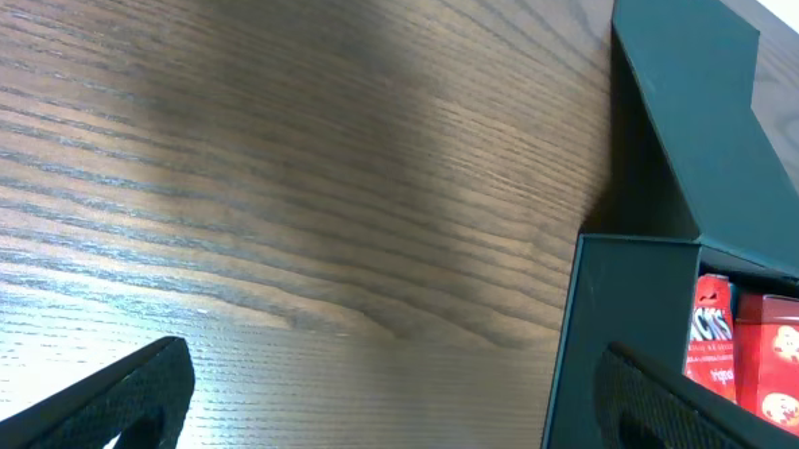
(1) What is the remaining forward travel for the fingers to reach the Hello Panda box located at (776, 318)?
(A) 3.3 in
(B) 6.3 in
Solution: (B)
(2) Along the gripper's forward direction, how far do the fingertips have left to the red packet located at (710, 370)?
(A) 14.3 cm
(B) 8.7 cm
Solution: (A)
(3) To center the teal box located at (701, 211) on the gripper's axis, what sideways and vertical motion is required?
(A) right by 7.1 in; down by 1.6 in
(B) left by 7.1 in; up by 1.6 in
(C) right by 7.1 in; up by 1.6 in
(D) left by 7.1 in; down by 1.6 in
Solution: (A)
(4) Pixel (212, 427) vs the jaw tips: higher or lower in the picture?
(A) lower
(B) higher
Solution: (A)
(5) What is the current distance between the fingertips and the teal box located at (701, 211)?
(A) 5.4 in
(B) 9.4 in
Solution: (B)
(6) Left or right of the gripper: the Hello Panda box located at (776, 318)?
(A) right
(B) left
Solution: (A)
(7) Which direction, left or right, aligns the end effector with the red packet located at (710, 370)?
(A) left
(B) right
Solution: (B)
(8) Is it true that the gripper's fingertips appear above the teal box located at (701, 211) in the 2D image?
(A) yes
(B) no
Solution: (B)
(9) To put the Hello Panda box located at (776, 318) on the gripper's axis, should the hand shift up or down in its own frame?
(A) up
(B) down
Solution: (B)
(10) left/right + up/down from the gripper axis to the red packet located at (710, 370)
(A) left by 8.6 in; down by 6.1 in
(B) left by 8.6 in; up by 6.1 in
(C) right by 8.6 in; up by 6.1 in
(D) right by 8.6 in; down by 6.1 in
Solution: (D)
